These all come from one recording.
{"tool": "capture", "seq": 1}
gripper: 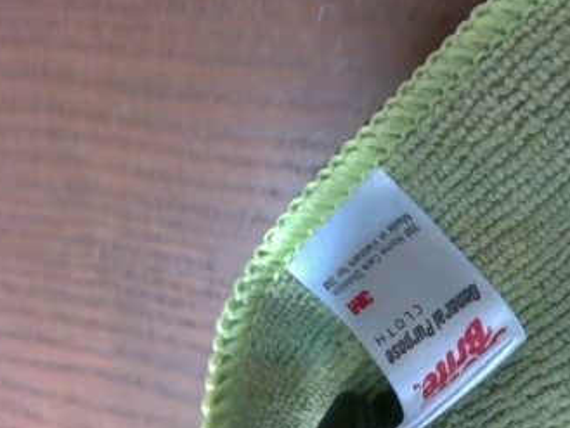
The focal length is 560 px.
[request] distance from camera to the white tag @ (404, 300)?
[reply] 8.0 cm
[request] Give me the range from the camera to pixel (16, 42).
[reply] 10.3 cm
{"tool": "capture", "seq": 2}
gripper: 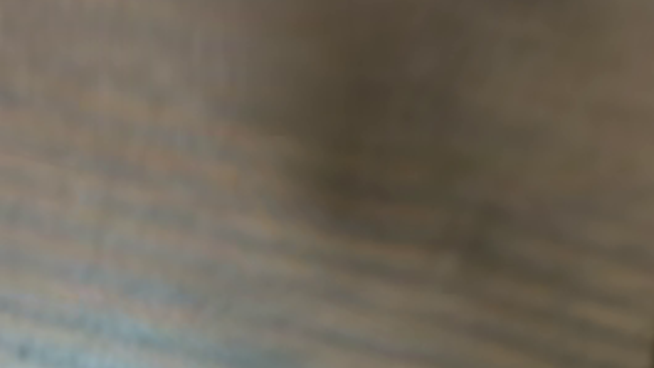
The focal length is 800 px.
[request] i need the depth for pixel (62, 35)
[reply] 21.9 cm
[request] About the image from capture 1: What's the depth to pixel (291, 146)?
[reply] 8.8 cm
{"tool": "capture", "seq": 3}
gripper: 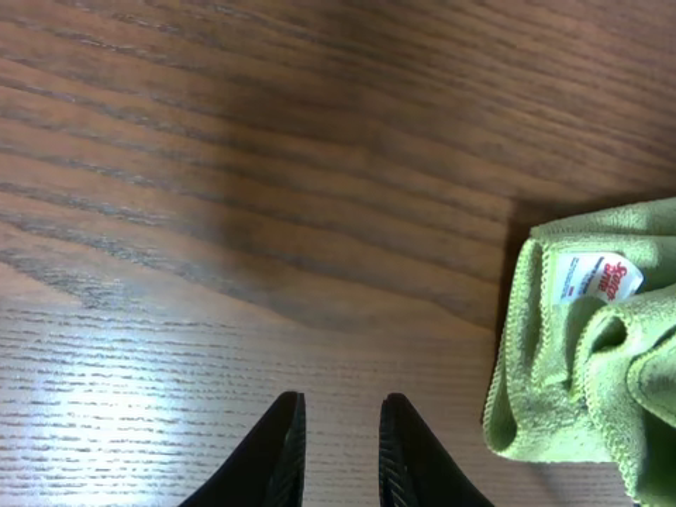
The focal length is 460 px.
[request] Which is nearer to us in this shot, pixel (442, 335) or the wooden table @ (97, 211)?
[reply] The wooden table @ (97, 211)
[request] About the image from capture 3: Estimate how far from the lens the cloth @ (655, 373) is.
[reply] 17.3 cm
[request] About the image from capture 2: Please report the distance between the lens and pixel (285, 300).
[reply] 21.9 cm
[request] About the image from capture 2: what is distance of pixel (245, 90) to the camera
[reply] 22.2 cm
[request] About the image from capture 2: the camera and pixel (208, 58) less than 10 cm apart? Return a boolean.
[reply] False
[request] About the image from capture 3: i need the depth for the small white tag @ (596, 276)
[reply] 16.6 cm
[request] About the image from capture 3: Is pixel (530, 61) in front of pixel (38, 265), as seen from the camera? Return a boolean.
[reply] False
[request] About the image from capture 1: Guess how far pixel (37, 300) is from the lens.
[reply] 12.1 cm
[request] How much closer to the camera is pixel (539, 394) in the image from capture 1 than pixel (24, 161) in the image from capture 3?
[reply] 6.8 cm
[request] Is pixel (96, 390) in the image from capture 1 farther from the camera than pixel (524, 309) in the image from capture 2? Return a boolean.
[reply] False
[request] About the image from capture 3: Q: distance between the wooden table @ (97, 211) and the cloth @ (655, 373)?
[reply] 21.2 cm
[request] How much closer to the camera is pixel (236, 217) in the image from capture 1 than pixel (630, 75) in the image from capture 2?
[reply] 13.6 cm
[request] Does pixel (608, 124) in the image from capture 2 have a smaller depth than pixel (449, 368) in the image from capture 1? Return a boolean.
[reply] False
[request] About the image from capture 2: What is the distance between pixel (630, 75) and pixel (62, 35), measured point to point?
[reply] 15.8 cm
